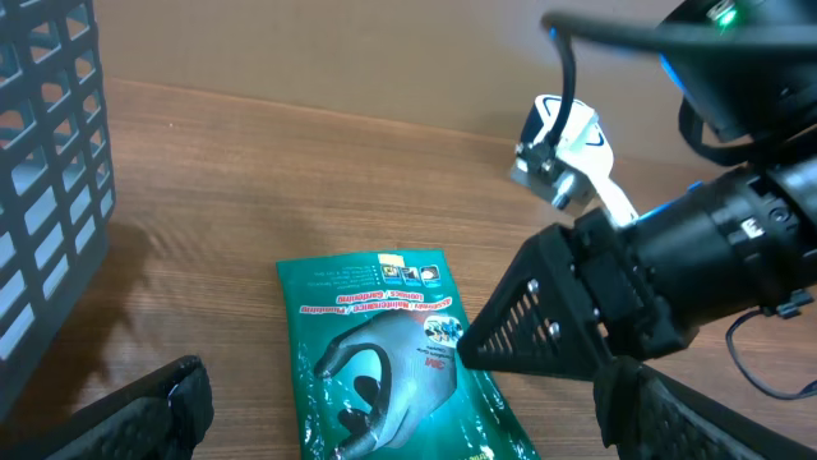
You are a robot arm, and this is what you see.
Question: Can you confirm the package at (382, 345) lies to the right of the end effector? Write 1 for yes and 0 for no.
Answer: 0

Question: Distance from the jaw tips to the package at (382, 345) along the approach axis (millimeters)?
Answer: 141 mm

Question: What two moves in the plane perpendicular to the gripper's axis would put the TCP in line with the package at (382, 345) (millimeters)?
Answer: left: 18 mm, then down: 115 mm

